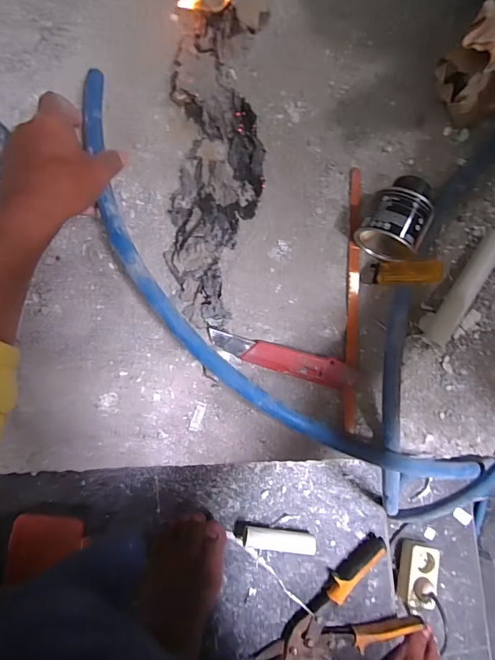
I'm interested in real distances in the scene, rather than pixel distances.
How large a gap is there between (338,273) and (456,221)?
15.6 centimetres

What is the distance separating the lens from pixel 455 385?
47.0 centimetres

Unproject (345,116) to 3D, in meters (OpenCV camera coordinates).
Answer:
(0.115, -0.250, 0.470)

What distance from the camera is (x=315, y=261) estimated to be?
1.502 ft

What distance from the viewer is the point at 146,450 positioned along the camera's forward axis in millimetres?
439

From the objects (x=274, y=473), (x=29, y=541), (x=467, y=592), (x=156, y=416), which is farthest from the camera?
(x=467, y=592)

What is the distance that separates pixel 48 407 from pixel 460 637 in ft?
3.057

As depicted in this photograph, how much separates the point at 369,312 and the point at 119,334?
28.1cm

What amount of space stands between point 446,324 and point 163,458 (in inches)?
13.82

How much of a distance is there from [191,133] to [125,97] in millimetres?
81

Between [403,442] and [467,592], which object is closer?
[403,442]

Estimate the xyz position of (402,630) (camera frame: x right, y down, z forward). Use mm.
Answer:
(216, 419, 564)

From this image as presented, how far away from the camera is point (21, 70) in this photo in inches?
16.80

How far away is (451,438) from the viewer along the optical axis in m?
0.471

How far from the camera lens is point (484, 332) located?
475 mm

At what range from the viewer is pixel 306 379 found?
440 mm

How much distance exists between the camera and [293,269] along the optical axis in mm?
455

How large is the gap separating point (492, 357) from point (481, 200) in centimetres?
18.8

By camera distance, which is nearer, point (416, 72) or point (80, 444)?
point (80, 444)

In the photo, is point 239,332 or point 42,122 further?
point 239,332

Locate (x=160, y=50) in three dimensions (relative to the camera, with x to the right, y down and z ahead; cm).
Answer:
(-9.9, -31.7, 45.2)

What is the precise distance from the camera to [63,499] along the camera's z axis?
1.783 ft

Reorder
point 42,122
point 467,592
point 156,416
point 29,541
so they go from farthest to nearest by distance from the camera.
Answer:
1. point 467,592
2. point 29,541
3. point 156,416
4. point 42,122
